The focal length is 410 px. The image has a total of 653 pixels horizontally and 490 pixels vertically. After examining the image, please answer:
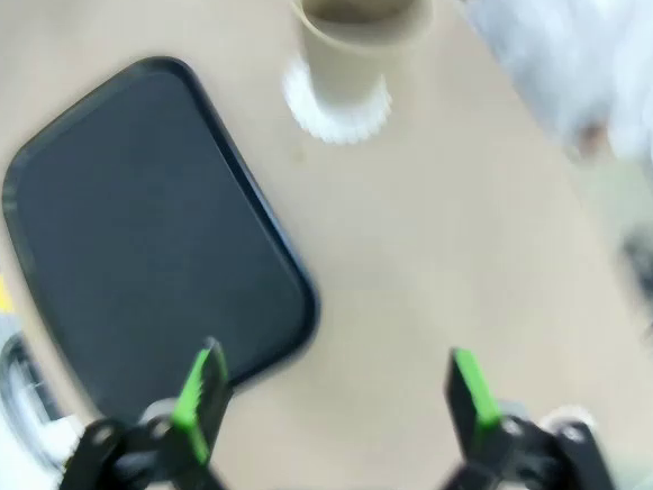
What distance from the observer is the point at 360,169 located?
0.365 m

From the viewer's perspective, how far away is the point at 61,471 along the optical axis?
0.475 meters

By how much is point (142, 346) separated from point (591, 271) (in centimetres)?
45.5

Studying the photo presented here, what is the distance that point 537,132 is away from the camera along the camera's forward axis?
0.370 m

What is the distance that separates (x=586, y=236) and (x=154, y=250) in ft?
1.405

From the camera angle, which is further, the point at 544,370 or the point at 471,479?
the point at 544,370

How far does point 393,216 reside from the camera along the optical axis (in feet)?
1.190

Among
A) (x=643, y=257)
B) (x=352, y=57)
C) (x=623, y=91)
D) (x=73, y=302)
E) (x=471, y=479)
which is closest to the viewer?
(x=471, y=479)

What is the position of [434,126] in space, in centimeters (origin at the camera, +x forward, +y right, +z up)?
(36.8, 10.3, 11.3)

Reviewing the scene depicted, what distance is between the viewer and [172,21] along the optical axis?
1.230 ft

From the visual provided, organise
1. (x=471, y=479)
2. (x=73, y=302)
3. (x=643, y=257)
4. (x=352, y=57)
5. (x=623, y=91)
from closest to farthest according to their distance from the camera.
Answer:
(x=471, y=479)
(x=352, y=57)
(x=73, y=302)
(x=623, y=91)
(x=643, y=257)

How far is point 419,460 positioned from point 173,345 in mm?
258

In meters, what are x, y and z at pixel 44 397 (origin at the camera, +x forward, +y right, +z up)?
(0.478, -0.424, -0.227)

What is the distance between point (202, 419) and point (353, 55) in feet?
0.672

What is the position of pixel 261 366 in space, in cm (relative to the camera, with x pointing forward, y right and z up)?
(34.9, -5.8, -10.8)

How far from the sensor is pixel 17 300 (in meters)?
0.352

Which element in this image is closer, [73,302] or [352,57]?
[352,57]

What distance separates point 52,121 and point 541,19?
613mm

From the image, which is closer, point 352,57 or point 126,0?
point 352,57

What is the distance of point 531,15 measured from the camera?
446 mm

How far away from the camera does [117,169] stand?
359mm

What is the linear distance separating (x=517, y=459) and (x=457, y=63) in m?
0.386

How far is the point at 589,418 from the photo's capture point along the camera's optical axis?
0.350m
